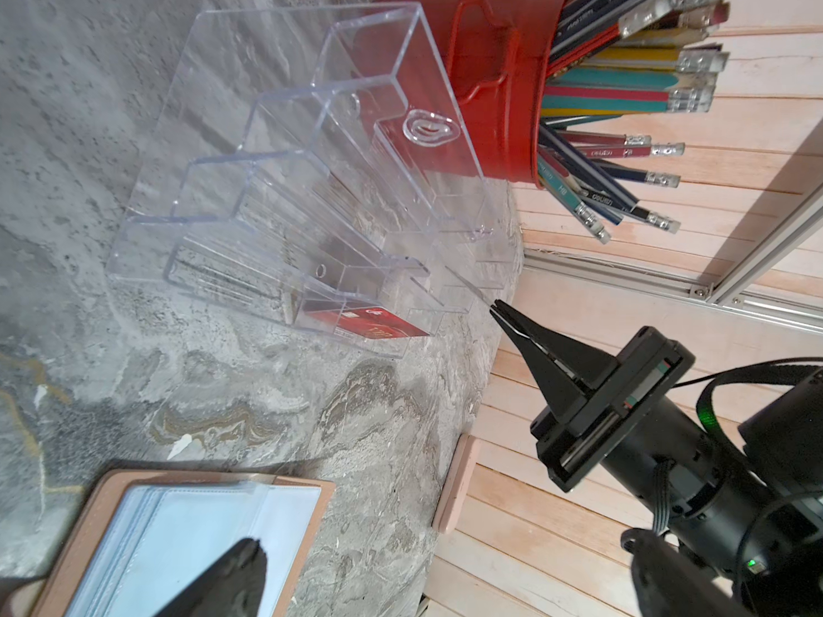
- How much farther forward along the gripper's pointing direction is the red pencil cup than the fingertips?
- 16.8 centimeters
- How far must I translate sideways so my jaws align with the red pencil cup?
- 2.6 centimeters to the right
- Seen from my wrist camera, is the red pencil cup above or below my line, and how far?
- 13.2 centimeters up
